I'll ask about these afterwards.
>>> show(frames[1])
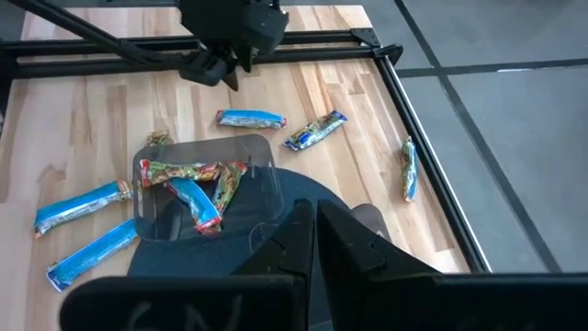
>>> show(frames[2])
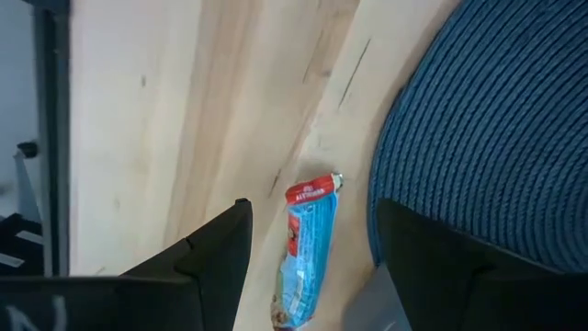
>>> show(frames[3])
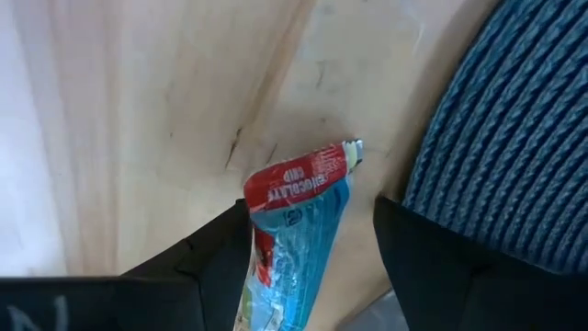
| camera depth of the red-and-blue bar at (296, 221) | 3 inches |
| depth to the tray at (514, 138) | 3 inches |
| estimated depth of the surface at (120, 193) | 4 inches |
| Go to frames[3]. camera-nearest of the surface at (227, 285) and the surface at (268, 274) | the surface at (227, 285) |
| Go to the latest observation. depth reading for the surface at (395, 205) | 4 inches |
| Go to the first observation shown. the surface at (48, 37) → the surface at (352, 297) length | 30 inches |
